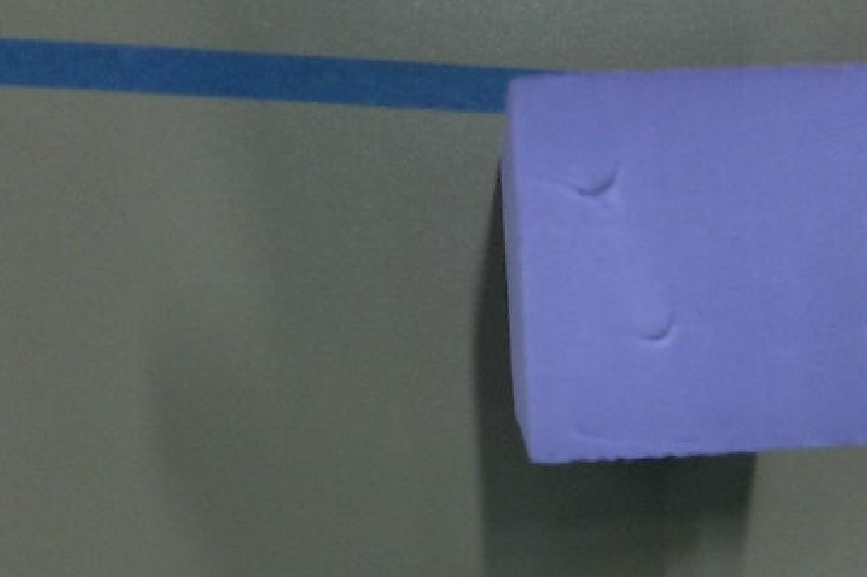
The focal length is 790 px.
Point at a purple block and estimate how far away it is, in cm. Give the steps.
Location: (702, 222)
Edge pixels: (697, 71), (709, 453)
Apparent size = sqrt((709 - 697)^2 + (453 - 71)^2) = 382 px
Real size ≈ 5.8 cm
Depth = focal length * real size / apparent size = 790 * 5.8 / 382 = 12.0 cm
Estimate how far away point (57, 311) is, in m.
0.176
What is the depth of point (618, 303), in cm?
12.2
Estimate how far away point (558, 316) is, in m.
0.122
